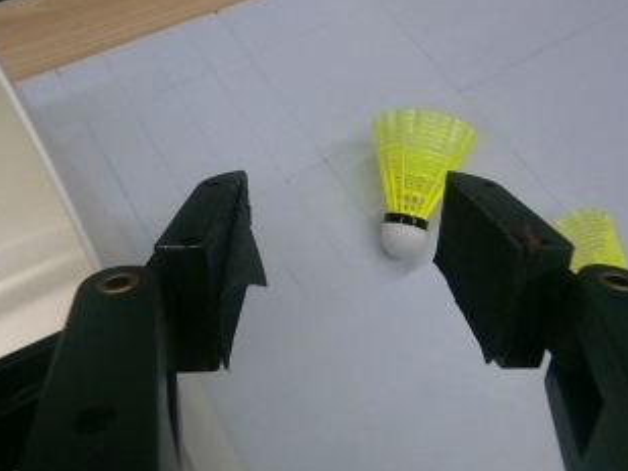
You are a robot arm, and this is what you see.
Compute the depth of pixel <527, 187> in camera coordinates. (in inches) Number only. 11.7
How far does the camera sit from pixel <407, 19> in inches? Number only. 13.7
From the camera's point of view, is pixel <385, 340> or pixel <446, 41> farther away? pixel <446, 41>
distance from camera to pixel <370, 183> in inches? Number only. 11.4
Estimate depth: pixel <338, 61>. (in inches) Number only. 12.8
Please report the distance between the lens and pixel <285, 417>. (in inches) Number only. 9.1
